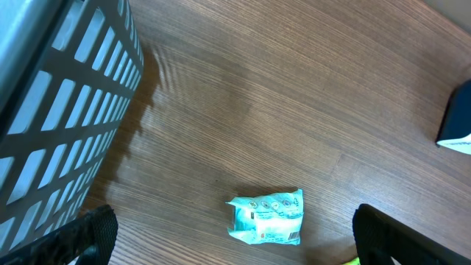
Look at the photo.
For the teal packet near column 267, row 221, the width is 6.0 centimetres.
